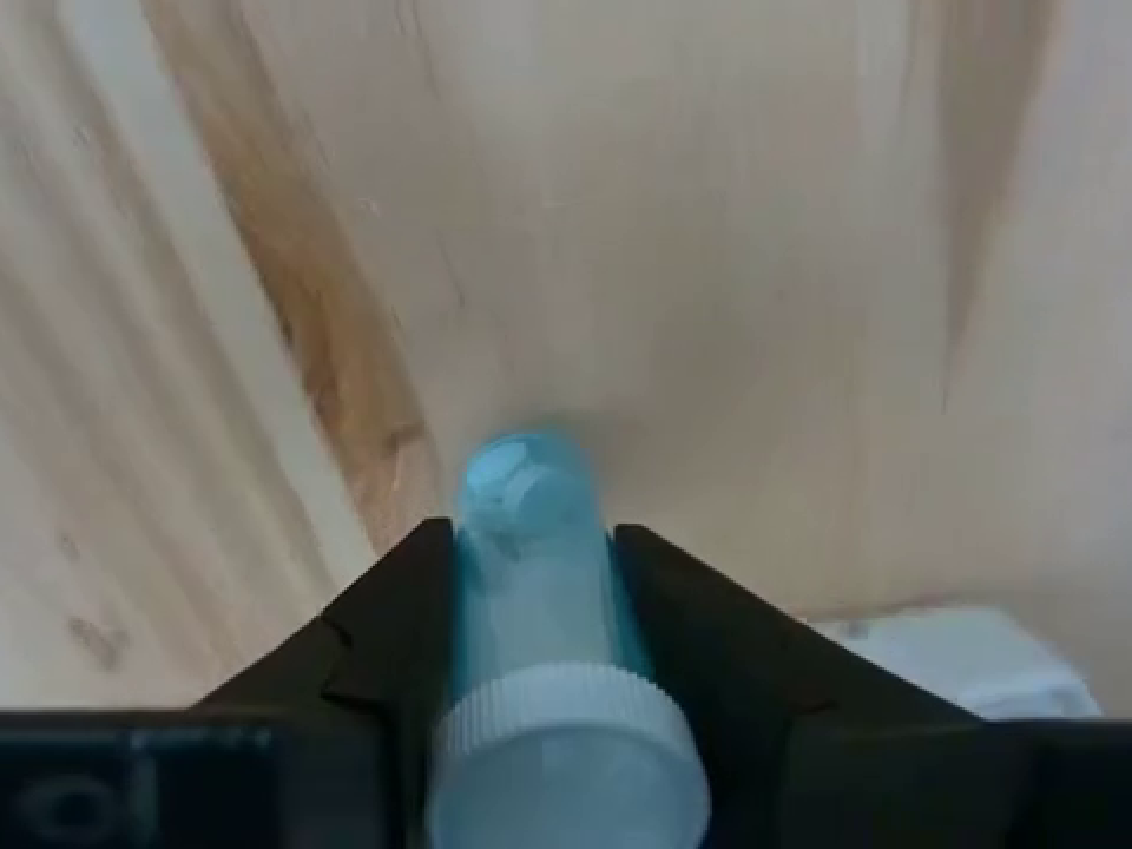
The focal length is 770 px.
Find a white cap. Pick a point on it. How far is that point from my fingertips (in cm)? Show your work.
Where the fingertips would meet: at (543, 566), depth ~ 11.0 cm
White cap: at (569, 767), depth ~ 6.6 cm
Forward = object depth - fingertip depth = 6.6 - 11.0 = -4.4 cm
Right of the fingertips ~ -0.2 cm
Down from the fingertips ~ 1.0 cm
Distance = sqrt(forward**2 + right**2 + down**2) = sqrt((-4.4)**2 + (-0.2)**2 + 1.0**2) = 4.5 cm
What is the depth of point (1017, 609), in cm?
17.8
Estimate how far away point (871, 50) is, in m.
0.111
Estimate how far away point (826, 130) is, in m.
0.115
